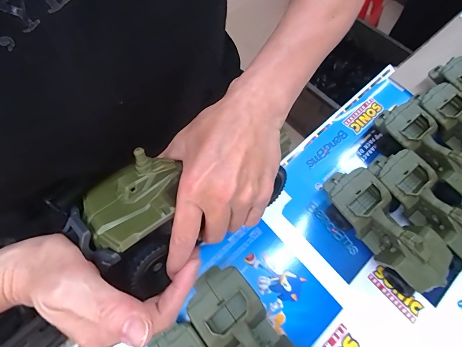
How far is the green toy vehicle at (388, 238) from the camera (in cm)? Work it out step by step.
Edges: (331, 177), (446, 284)
Physical size ≈ 23.3 cm
Apparent size = √((446 - 331)² + (284 - 177)²) = 157 px
Focal length ≈ 290 px
Distance from the camera = focal length · physical size / apparent size = 290 · 23.3 / 157 = 43.0 cm
